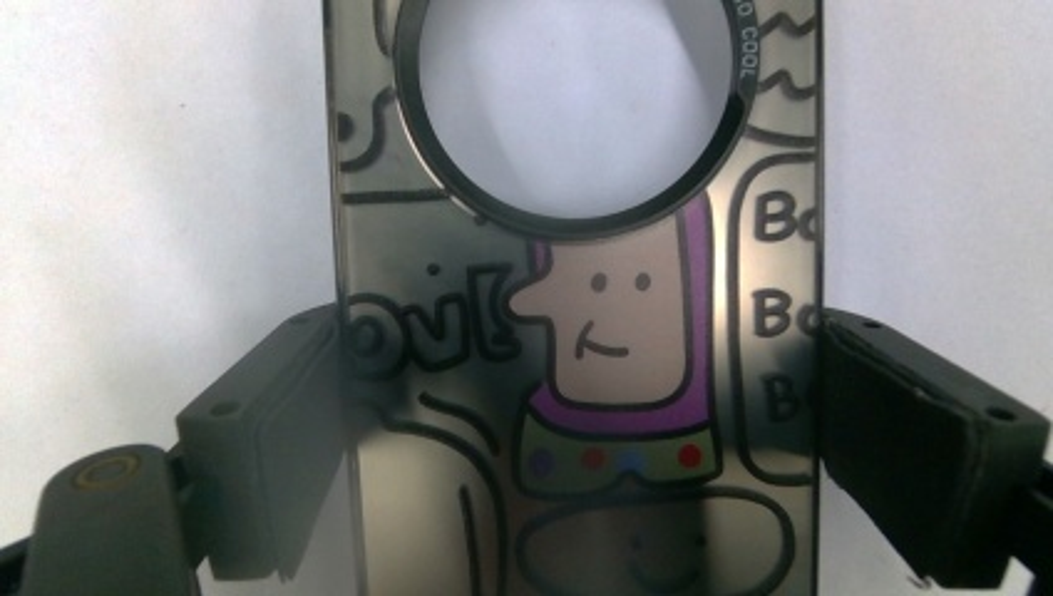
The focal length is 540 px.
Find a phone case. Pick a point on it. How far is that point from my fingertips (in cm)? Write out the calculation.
Where the fingertips would meet: at (568, 329), depth: about 11.2 cm
Phone case: at (579, 338), depth: about 7.6 cm
Ahead = object depth - fingertip depth = 7.6 - 11.2 = -3.6 cm
Right of the fingertips: about -0.1 cm
Down from the fingertips: about -0.1 cm
Total distance = sqrt(ahead^2 + right^2 + down^2) = sqrt((-3.6)^2 + (-0.1)^2 + (-0.1)^2) = 3.6 cm
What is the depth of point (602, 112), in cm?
9.4
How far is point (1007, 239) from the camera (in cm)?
9.4
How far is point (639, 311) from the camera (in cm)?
7.5
